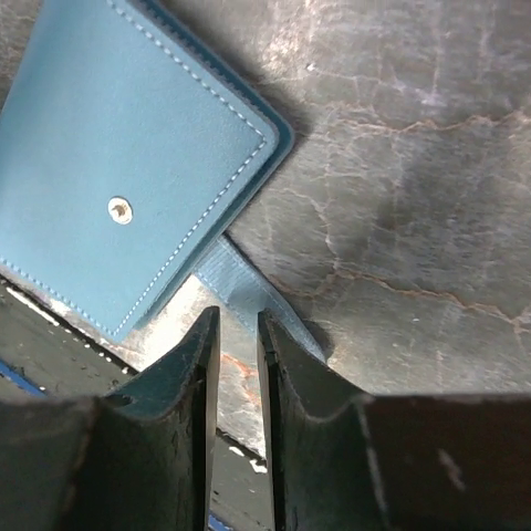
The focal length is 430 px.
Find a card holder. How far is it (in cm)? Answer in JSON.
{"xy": [131, 148], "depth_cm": 12.5}
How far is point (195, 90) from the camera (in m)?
0.11
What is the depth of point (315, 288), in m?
0.14
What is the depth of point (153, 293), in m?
0.15
